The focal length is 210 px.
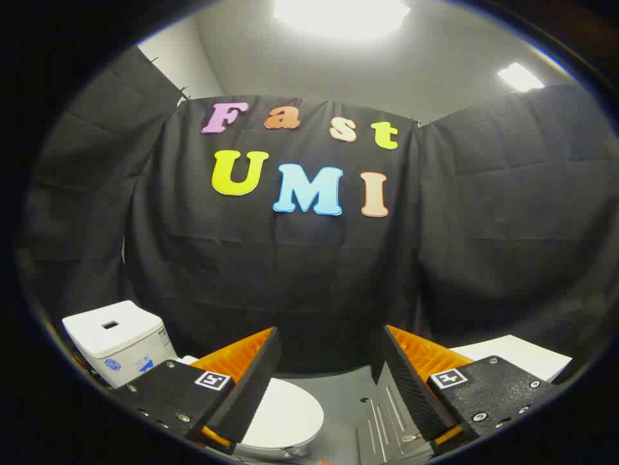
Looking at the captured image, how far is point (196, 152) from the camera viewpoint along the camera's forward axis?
1.073 metres

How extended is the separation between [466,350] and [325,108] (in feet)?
5.424

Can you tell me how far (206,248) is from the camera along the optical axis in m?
1.019

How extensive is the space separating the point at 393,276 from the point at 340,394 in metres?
0.864

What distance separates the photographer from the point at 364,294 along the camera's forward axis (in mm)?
1096

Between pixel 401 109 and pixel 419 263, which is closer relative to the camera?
pixel 419 263

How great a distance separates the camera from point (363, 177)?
3.836ft

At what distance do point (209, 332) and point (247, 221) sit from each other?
2.423 feet

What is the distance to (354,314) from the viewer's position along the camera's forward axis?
1.080 m

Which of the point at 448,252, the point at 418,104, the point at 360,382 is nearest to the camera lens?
the point at 448,252

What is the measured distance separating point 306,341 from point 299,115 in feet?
5.254

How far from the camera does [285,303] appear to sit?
1029 millimetres

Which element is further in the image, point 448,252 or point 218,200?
point 218,200

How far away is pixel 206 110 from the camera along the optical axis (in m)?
1.122

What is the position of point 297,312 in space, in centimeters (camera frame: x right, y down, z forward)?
(-7.1, 47.4, 103.2)

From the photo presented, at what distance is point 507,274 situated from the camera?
1.657 feet

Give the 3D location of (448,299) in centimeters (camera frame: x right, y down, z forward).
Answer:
(61.7, 34.4, 75.6)

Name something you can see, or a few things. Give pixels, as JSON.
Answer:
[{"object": "closed toilet lid", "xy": [287, 416]}]
